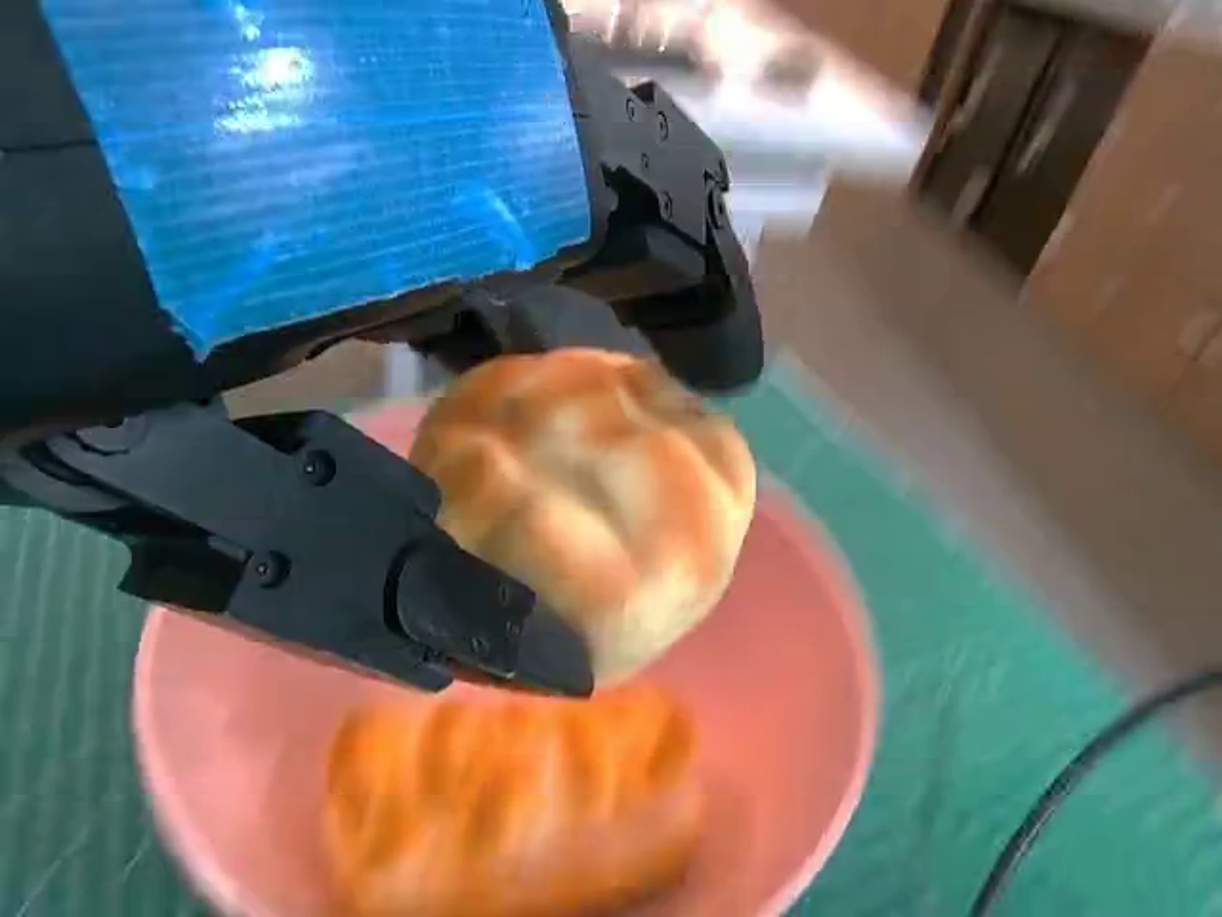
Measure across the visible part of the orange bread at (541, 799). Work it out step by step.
Actual size ≈ 10.2 cm
Edges: (323, 804), (704, 796)
Size in the image = √((704 − 323)² + (804 − 796)²) = 381 px
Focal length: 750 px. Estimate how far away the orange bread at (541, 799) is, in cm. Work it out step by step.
Depth = focal length × actual size ÷ size in the image = 750 × 10.2 ÷ 381 = 20.1 cm
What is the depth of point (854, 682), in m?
0.20
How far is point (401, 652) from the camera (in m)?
0.09
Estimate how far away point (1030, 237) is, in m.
2.35
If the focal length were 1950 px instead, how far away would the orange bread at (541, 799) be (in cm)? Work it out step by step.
Depth = focal length × actual size ÷ size in the image = 1950 × 10.2 ÷ 381 = 52.2 cm
